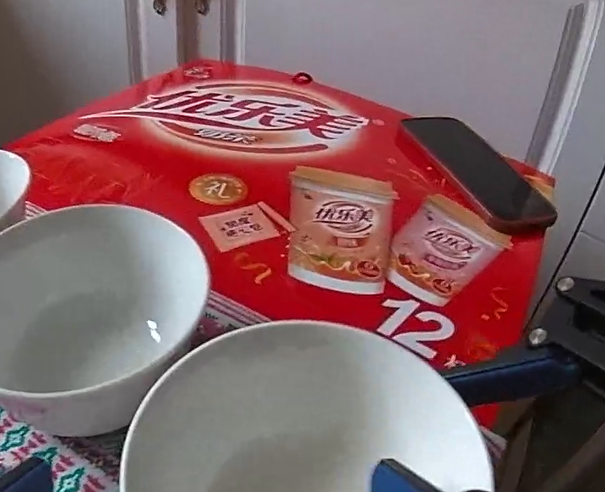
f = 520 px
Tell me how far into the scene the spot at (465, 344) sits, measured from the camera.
27.8 cm
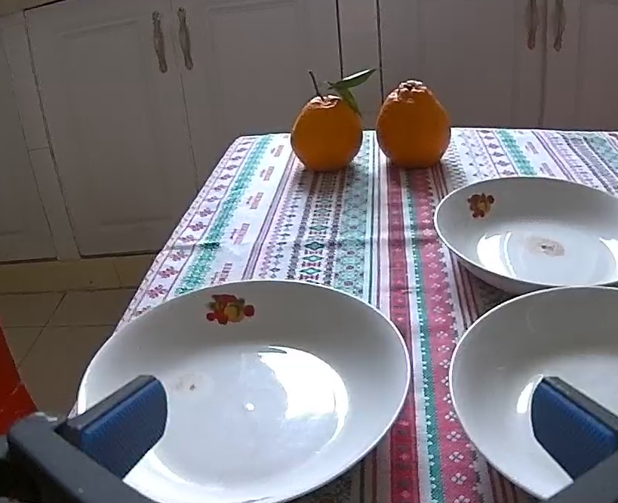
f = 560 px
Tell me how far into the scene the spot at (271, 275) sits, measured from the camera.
43.6 cm
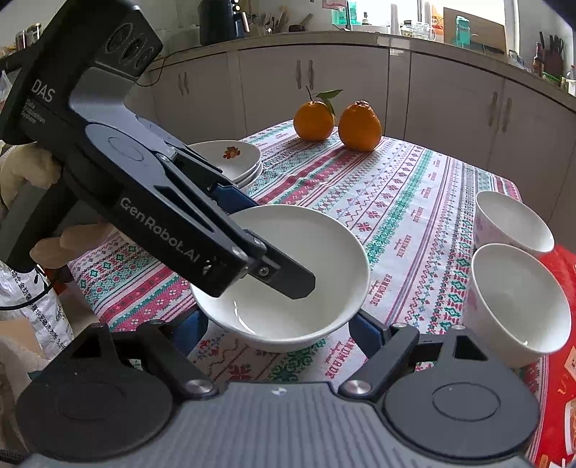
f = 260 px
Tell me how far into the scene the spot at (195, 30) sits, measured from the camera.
114.4 cm
